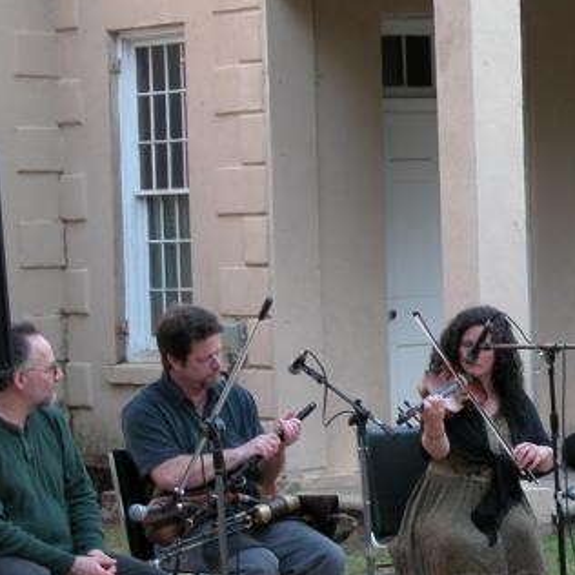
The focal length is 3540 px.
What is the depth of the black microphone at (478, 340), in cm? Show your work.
Opposite edges: (493, 328), (461, 362)
Real size across the line of sight ~ 15.0 cm
Size in pixels = sqrt((493 - 461)**2 + (362 - 328)**2) = 47 px
Depth = focal length * real size / size in pixels = 3540 * 15.0 / 47 = 1129.8 cm
